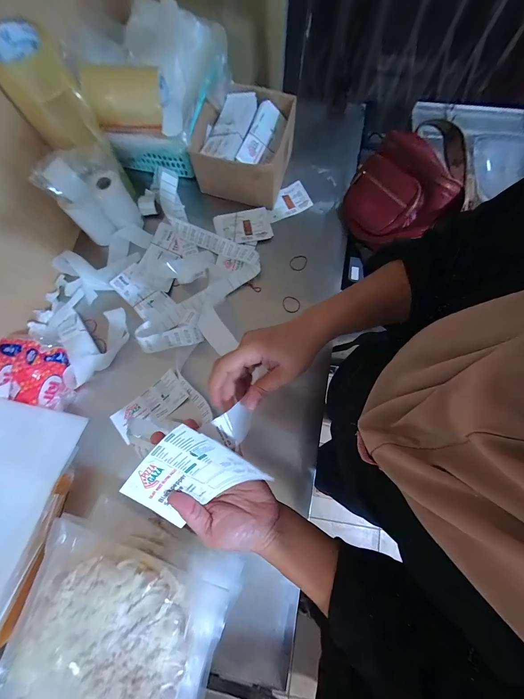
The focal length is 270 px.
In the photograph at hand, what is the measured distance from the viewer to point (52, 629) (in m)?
0.316

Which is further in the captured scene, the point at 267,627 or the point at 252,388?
the point at 267,627

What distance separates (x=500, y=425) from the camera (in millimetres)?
144

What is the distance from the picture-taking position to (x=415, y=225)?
0.515m

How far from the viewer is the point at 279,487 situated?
0.620m

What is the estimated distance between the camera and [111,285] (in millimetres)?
566

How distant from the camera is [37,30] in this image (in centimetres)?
37.8

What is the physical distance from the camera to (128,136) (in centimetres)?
53.8

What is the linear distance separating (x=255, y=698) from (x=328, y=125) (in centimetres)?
118.7

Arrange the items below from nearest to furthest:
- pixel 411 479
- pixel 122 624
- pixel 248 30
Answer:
pixel 411 479 < pixel 122 624 < pixel 248 30

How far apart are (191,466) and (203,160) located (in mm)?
559

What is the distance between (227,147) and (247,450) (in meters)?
0.651

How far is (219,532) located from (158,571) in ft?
0.519

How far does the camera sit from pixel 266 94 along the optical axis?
557 millimetres

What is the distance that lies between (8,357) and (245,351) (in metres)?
0.483

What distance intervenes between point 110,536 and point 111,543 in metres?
0.015

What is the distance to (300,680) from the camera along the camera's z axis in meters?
1.025

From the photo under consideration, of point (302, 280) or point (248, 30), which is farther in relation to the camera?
point (248, 30)

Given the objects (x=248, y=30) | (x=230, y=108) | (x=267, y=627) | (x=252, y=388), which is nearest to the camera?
(x=252, y=388)

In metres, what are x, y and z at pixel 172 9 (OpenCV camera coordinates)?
(-0.181, -0.687, 0.549)

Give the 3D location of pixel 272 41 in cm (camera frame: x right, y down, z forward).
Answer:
(2.8, -85.6, 75.7)

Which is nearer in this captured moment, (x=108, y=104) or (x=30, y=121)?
(x=30, y=121)

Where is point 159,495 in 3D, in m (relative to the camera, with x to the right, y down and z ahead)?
(-0.106, 0.150, 0.281)
